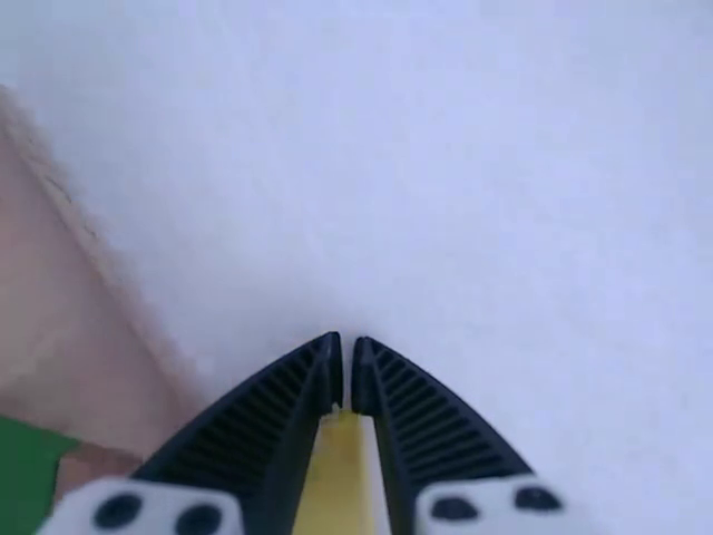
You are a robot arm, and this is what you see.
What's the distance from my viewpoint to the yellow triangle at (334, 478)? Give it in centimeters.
Close to 13.6 cm.
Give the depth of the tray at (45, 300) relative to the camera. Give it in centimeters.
Roughly 14.3 cm from the viewpoint.
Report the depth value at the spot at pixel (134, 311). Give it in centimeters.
Somewhere near 14.7 cm.
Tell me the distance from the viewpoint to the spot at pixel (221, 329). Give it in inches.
Estimated at 5.8 in.
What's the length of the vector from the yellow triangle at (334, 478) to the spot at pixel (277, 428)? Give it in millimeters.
Looks like 51 mm.
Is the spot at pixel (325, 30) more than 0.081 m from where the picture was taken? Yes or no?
Yes.
